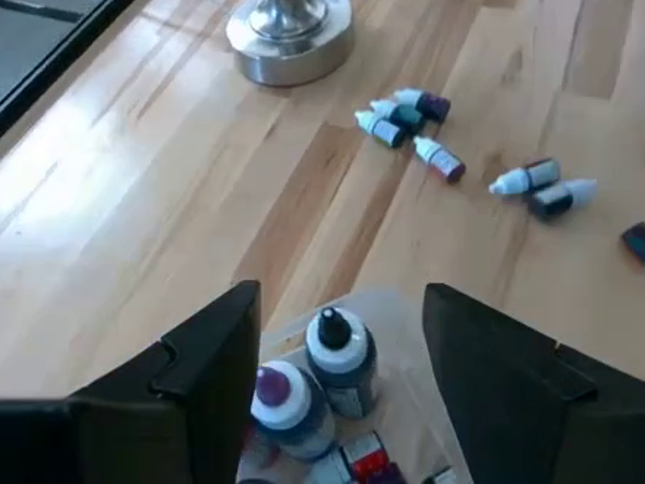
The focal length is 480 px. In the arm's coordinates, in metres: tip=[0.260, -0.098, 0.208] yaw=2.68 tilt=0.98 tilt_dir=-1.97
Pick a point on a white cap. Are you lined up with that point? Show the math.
White cap: at (510, 184)
Where the gripper would land if it went straight down: (358, 455)
Gap right in the picture ≈ 0.122 m
Gap up in the picture ≈ 0.176 m
Picture right, in the arm's axes = (cos(yaw), sin(yaw)) = (cos(2.68), sin(2.68)) = (-0.895, 0.445)
Picture up, in the arm's axes = (-sin(yaw), cos(yaw)) = (-0.445, -0.895)
Move = gap right × picture right + gap up × picture up = 0.122 × (-0.895, 0.445) + 0.176 × (-0.445, -0.895) = (-0.188, -0.103) m
Target = tip + move = (0.260, -0.098) + (-0.188, -0.103) = (0.072, -0.201) m
Length of the move = √((-0.188)² + (-0.103)²) = 0.214 m
Lined up (within 0.02 m)? 0.214 ≥ 0.02, so no
